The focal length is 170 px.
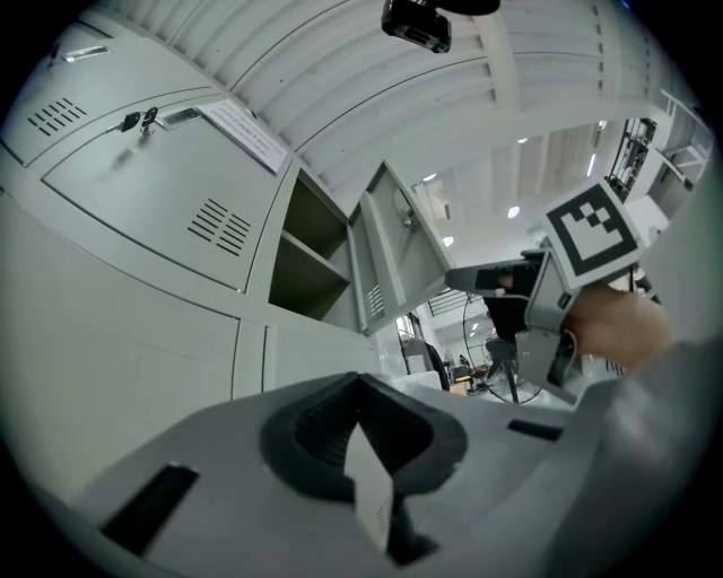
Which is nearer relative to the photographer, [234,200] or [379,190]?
[234,200]

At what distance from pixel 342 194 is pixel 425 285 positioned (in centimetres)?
141.7

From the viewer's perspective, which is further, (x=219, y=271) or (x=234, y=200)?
(x=234, y=200)

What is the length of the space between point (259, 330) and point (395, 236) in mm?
326

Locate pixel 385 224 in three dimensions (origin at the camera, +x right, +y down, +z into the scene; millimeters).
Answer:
(67, -165, 416)

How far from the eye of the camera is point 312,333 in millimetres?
240

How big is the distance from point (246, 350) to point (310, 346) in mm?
91

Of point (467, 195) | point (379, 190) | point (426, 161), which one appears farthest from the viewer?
point (467, 195)

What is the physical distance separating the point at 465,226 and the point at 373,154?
170.99 inches

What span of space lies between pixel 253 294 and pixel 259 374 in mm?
89

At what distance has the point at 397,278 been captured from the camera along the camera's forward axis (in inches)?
13.44

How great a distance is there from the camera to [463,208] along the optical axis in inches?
159.82

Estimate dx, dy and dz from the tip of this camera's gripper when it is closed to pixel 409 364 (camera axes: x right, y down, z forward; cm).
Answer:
(55.5, 79.7, 167.5)

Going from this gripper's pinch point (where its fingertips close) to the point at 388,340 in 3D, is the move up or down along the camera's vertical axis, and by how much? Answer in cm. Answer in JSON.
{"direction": "down", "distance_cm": 17.5}

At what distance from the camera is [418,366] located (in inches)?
68.00

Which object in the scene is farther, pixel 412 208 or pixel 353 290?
pixel 353 290

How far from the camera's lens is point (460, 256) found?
4.900 meters

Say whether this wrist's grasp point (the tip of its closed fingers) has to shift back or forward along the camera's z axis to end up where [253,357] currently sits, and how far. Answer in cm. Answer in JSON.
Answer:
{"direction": "forward", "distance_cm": 4.2}

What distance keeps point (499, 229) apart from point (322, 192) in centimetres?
541.4

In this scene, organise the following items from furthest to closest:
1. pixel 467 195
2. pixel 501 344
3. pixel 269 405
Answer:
1. pixel 467 195
2. pixel 501 344
3. pixel 269 405

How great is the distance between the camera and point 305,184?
445mm

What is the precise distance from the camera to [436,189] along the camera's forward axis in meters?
4.164

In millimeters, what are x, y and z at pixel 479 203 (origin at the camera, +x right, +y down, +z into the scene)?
(3222, -2286, 3741)

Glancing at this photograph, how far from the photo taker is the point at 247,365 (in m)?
0.143

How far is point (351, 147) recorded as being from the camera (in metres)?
1.184

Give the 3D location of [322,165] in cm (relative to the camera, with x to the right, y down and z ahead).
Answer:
(-32.5, -109.0, 129.3)

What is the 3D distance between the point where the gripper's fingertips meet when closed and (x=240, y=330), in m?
0.136
